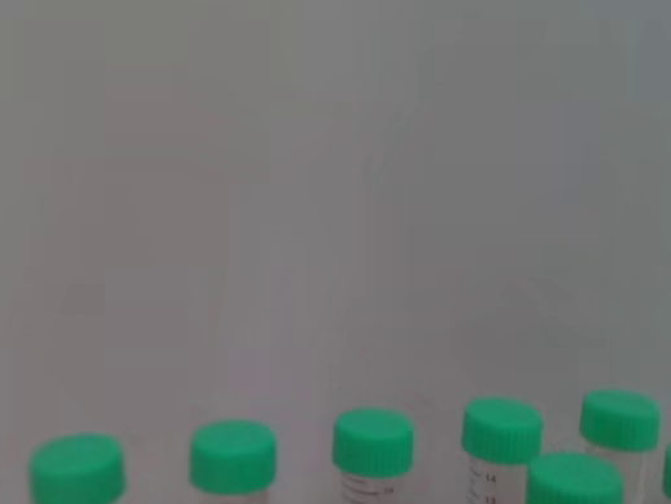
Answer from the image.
Relative to the camera, the spot at pixel (309, 352) sits at a depth of 32.2 centimetres.
The distance of the spot at pixel (315, 16) from the spot at pixel (265, 412) is about 15.9 centimetres.
The camera's distance to the spot at pixel (666, 262) is greater than its distance to the spot at pixel (315, 16) by 5.1 centimetres.
